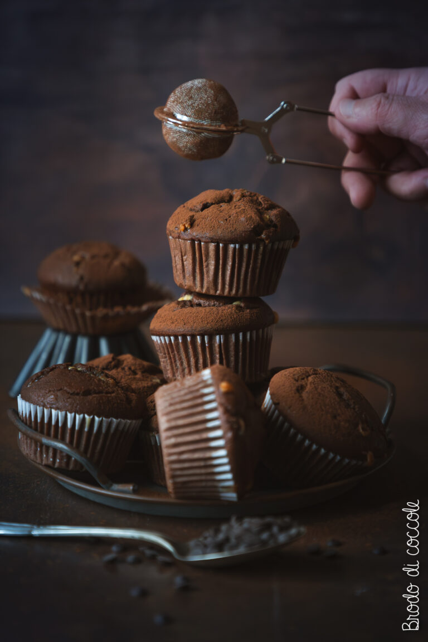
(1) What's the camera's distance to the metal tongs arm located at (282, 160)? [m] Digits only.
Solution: 0.538
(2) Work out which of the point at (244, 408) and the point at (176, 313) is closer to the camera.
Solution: point at (244, 408)
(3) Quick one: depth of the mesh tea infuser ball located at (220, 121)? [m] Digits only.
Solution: 0.508
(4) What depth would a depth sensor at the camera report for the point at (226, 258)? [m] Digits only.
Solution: 0.506
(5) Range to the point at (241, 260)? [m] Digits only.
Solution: 0.506
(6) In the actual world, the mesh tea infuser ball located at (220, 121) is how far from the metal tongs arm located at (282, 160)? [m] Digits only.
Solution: 0.049
